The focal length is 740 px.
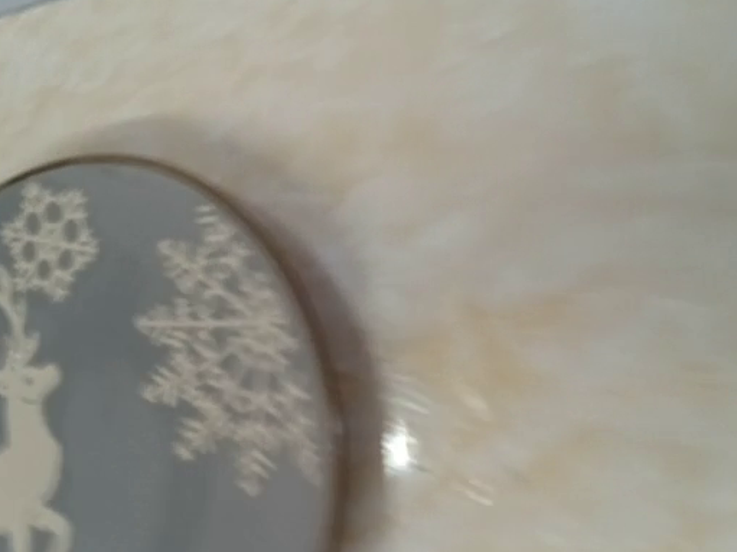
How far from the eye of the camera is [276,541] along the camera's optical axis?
8.03 inches

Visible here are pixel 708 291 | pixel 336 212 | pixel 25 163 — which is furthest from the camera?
pixel 25 163

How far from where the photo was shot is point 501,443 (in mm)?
195

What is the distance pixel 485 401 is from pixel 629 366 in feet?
0.13

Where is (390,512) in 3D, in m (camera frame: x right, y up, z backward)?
(0.006, -0.066, -0.200)

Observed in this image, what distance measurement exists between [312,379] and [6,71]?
0.21 metres

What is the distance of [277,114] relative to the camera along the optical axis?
24.6cm

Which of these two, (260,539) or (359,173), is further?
(359,173)

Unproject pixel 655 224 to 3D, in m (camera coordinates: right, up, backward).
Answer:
(0.080, 0.015, -0.197)

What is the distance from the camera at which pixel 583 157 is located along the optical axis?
0.683ft

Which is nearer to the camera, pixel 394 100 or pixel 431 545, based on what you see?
pixel 431 545

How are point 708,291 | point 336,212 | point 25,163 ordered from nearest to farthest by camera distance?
point 708,291, point 336,212, point 25,163

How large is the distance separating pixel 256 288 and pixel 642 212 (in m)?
0.12

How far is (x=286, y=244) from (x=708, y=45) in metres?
0.14

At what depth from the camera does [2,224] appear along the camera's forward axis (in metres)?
0.26

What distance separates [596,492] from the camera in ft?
0.60

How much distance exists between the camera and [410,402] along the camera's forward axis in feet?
0.68

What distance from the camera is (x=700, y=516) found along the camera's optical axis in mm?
174

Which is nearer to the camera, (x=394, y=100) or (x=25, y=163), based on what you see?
(x=394, y=100)

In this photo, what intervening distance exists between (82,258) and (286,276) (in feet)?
0.28

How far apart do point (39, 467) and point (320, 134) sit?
0.497ft

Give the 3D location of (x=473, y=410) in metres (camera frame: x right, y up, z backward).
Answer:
(0.029, -0.037, -0.200)

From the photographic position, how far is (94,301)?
249 millimetres
